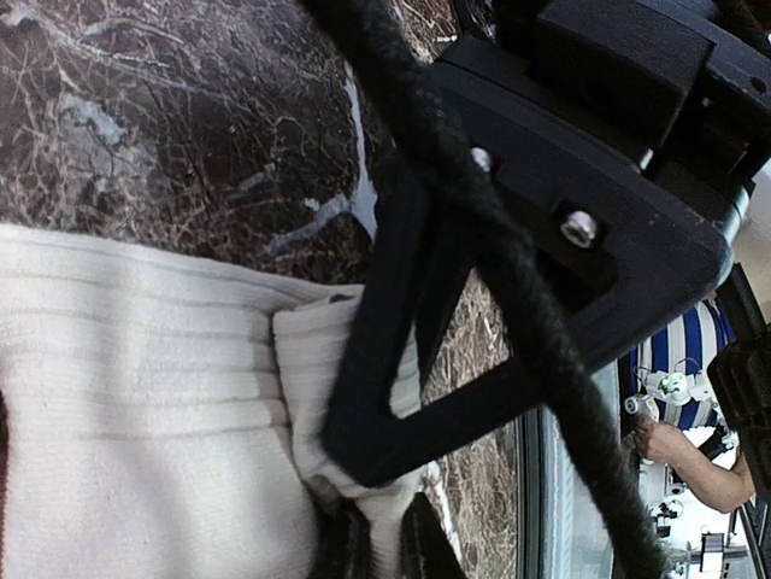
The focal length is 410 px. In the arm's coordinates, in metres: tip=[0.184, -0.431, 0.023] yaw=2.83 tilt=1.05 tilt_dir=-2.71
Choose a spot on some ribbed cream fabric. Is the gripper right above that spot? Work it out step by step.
Ribbed cream fabric: pixel (151, 465)
Going straight down, the gripper lands at: (357, 504)
Error right in the image ≈ -0.054 m
Error up in the image ≈ 0.017 m
Image right, in the arm's axes = (cos(yaw), sin(yaw)) = (cos(2.83), sin(2.83)) = (-0.952, 0.307)
Image up, in the arm's axes = (-sin(yaw), cos(yaw)) = (-0.307, -0.952)
Move = error right · image right + error up · image up = -0.054 · (-0.952, 0.307) + 0.017 · (-0.307, -0.952) = (0.046, -0.033) m
New position = tip + move = (0.184, -0.431) + (0.046, -0.033) = (0.230, -0.464) m
Length of the move = √(0.046² + (-0.033)²) = 0.057 m
Lined up (within 0.02 m)? 0.057 ≥ 0.02, so no
